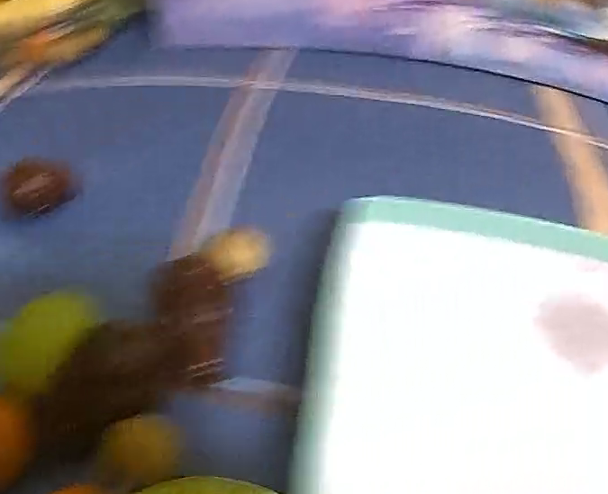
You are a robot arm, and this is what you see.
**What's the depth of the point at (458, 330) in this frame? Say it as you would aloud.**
Twenty-three centimetres.

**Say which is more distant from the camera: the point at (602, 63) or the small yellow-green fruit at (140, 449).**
The point at (602, 63).

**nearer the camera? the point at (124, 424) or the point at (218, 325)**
The point at (124, 424).

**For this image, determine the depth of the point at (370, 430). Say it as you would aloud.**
Nineteen centimetres.

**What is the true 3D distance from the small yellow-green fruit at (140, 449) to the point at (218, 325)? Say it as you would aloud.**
Six centimetres.

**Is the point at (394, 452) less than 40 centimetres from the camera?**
Yes.

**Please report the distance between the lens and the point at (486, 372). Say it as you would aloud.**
Twenty-one centimetres.

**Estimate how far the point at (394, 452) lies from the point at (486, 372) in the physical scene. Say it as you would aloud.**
Five centimetres.

